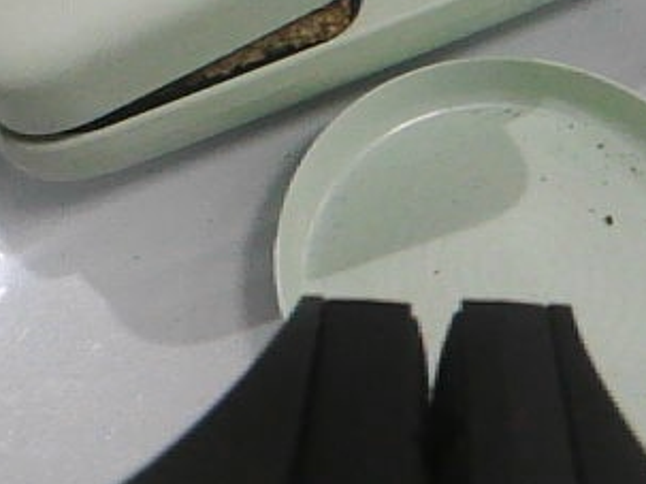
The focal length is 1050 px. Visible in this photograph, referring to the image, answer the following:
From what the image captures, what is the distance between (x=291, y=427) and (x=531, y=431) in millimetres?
21

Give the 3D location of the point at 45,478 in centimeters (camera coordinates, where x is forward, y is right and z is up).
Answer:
(38.0, -9.2, -7.9)

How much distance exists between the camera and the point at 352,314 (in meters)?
0.11

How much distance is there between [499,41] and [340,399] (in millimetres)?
388

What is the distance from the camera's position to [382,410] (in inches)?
3.76

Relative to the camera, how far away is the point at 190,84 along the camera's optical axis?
37.7cm

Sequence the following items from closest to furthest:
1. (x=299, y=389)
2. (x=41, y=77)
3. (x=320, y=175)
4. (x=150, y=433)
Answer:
(x=299, y=389), (x=41, y=77), (x=150, y=433), (x=320, y=175)

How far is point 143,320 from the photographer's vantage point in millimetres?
405

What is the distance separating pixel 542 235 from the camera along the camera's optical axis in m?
0.41

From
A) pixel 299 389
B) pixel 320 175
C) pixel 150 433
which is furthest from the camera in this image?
pixel 320 175

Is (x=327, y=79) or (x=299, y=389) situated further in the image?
(x=327, y=79)

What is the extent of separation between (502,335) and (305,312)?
0.068ft

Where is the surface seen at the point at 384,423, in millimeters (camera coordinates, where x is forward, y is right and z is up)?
(94, 5, -16)

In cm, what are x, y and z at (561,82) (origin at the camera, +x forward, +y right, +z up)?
(43.2, 10.0, 6.7)

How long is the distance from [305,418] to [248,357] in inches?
12.07

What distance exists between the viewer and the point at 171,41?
0.35 metres

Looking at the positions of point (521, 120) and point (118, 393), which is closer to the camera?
point (118, 393)

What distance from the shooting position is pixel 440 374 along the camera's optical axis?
10.8 cm

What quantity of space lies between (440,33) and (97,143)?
141 mm

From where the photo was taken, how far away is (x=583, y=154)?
16.91 inches

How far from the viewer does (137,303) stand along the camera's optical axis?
40.8 centimetres

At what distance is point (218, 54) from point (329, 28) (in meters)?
0.05
